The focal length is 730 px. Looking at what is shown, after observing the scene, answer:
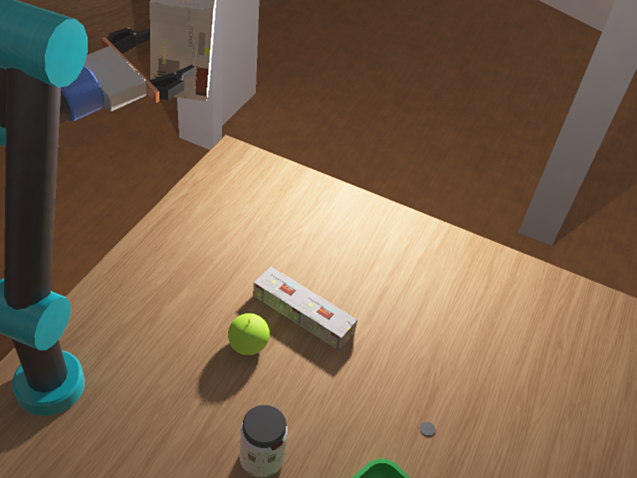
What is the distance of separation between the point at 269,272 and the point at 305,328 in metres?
0.117

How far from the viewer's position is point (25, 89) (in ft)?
2.621

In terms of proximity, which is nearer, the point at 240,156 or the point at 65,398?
the point at 65,398

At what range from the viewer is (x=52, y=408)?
106.3 cm

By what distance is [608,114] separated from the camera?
231.6 cm

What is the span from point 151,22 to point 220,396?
1.877ft

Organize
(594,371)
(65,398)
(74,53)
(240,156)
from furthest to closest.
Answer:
(240,156) > (594,371) > (65,398) > (74,53)

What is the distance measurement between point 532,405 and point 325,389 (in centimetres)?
33.5

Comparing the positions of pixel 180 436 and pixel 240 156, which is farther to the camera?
pixel 240 156

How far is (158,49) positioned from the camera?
1098 mm

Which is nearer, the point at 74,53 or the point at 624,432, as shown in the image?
the point at 74,53

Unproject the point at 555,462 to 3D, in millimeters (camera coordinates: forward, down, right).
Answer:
(1103, 340, 361)

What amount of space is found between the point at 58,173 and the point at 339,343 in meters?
1.934

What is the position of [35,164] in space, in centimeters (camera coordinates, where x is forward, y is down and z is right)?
(84.5, -8.6, -33.0)

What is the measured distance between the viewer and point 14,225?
0.881 metres

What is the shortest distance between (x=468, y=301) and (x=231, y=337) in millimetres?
439

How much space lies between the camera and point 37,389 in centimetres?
106.1

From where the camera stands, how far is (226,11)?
8.897 ft

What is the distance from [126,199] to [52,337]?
1.794 m

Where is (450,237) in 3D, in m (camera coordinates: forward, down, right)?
(1.416, -0.003, 0.258)

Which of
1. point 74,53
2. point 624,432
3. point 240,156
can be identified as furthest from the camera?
point 240,156

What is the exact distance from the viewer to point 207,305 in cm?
124.6

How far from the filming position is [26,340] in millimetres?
942
